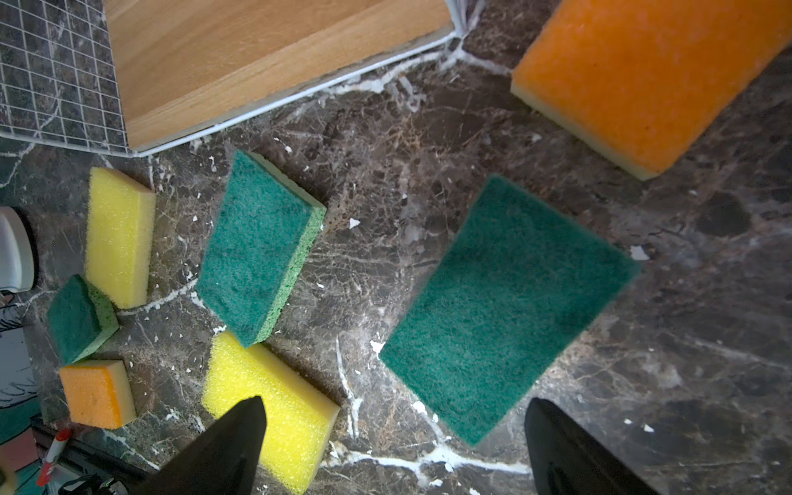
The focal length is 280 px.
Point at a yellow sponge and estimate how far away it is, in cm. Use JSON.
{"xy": [122, 200], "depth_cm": 25.3}
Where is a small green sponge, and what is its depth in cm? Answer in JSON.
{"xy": [270, 217], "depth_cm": 18.6}
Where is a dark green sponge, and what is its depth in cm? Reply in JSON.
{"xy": [526, 277], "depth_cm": 13.0}
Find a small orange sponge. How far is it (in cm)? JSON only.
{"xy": [95, 380], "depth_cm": 32.3}
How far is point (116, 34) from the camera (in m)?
0.23
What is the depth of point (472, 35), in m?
0.14
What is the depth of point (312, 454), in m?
0.20
